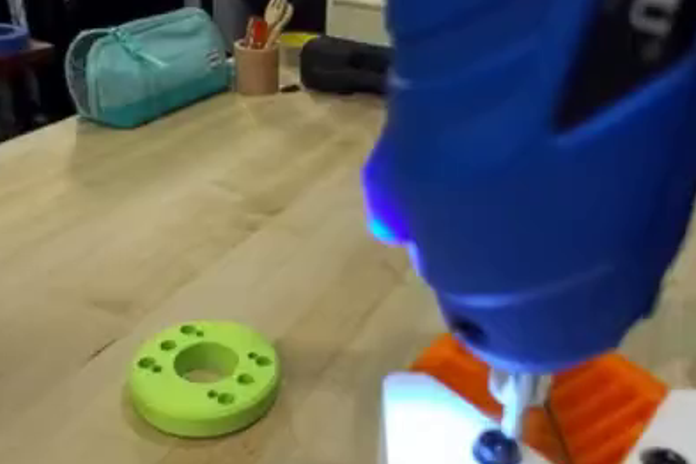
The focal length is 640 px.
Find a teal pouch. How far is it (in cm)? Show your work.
Location: (144, 68)
Opposite edges: (136, 21), (158, 116)
Size in pixels = √((158 − 136)² + (116 − 21)²) = 98 px
Real size ≈ 10.9 cm
Depth = focal length × real size / size in pixels = 640 × 10.9 / 98 = 71.2 cm
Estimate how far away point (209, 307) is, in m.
0.463
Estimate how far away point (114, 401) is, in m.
0.381
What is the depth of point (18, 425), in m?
0.360
